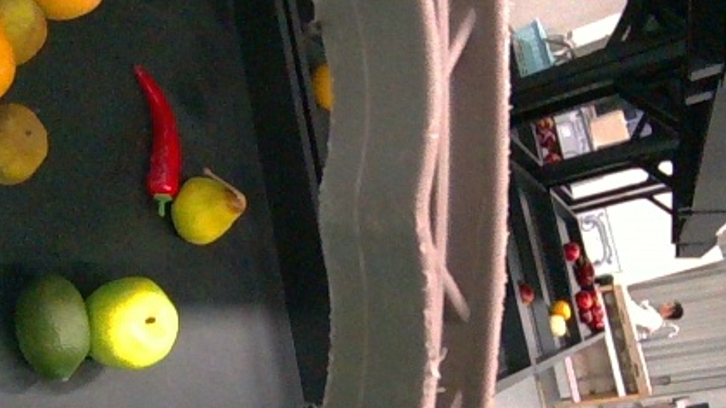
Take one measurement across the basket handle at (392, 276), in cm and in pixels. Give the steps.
True size ~ 1.8 cm
Opposite edges: (327, 275), (505, 278)
Apparent size = sqrt((505 - 327)**2 + (278 - 275)**2) = 178 px
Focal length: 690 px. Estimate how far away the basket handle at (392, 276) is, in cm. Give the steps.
Distance from the camera = focal length * true size / apparent size = 690 * 1.8 / 178 = 7.0 cm
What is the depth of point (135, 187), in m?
0.691
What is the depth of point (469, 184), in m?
0.069
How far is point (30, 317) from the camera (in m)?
0.511
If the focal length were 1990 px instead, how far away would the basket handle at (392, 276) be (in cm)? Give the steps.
Distance from the camera = focal length * true size / apparent size = 1990 * 1.8 / 178 = 20.1 cm
